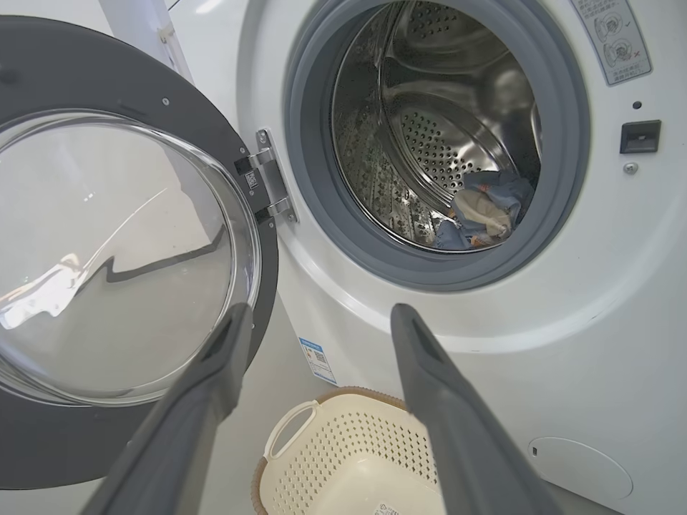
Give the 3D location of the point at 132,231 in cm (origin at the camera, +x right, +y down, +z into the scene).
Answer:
(-23.1, -2.9, 35.8)

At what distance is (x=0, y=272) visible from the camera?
0.26 m

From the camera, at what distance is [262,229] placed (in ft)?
1.56

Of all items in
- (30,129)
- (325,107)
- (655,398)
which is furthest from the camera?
(325,107)

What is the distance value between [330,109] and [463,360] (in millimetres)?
342

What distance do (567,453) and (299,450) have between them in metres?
0.32

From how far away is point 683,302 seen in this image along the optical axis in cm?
25.4

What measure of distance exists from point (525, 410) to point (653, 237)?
0.755ft

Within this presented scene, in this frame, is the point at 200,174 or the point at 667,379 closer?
the point at 667,379

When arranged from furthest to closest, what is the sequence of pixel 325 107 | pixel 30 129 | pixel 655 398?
pixel 325 107 > pixel 655 398 > pixel 30 129

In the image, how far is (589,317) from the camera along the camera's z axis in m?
0.31

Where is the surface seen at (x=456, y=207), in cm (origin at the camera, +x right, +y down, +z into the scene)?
(16.2, -7.2, 51.1)

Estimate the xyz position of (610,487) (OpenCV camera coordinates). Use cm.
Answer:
(28.5, 24.6, 37.9)

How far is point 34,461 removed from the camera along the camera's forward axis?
25.9 cm

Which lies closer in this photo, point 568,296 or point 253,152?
point 568,296

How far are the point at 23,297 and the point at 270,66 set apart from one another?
1.136 ft

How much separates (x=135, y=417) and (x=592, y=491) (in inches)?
19.85

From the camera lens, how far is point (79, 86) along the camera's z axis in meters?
0.28

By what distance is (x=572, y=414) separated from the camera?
14.24 inches

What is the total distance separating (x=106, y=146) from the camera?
0.32m

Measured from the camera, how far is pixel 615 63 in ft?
0.74

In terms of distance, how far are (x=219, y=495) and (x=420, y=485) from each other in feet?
1.04

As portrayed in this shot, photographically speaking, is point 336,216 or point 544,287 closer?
point 544,287
